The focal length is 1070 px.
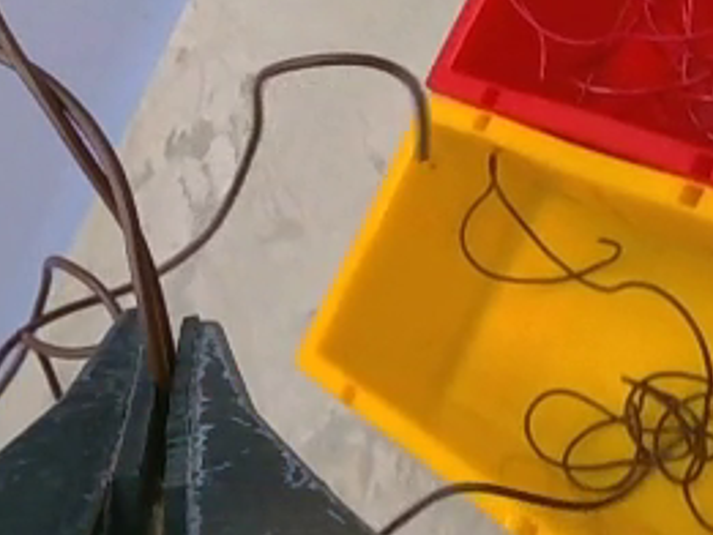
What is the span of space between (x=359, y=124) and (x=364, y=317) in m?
0.158

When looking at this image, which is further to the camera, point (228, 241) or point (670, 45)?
point (228, 241)

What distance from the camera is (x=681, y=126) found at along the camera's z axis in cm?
42.5

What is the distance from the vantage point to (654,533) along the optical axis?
1.271 feet

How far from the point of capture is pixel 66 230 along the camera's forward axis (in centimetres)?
72.4

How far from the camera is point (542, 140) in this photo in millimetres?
374

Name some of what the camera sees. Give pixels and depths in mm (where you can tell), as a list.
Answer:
- red tray [542, 83]
- curly dark brown cable [56, 113]
- yellow tray [432, 320]: 450 mm

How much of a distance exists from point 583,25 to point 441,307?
12.8cm

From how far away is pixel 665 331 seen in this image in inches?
16.06

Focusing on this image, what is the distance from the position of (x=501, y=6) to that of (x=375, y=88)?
14.6 centimetres

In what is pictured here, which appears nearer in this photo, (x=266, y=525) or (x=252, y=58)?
(x=266, y=525)

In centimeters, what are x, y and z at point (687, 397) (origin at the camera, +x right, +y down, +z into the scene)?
(11.5, 4.5, 39.7)

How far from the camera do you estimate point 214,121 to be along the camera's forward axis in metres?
0.639

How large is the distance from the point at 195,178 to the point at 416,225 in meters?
0.243

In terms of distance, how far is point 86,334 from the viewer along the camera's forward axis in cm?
67.5

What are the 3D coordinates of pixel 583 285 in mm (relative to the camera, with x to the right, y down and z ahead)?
(88, 6, 435)

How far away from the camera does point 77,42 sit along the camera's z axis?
2.287ft

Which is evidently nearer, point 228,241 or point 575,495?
point 575,495
